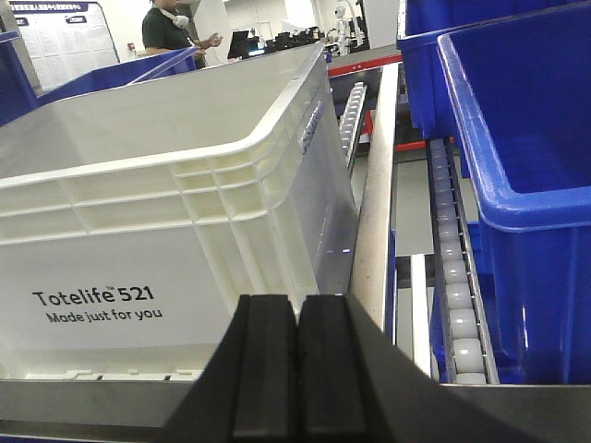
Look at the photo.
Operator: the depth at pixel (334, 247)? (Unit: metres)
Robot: About 0.483 metres.
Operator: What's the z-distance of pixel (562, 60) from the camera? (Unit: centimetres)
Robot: About 61.6 centimetres.
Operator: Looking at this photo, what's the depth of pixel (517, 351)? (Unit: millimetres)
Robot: About 325 millimetres.
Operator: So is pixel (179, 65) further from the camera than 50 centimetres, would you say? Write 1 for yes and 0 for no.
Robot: 1
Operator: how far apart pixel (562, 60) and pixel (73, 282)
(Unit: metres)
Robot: About 0.648 metres.
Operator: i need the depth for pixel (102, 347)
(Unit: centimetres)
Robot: About 43.2 centimetres.
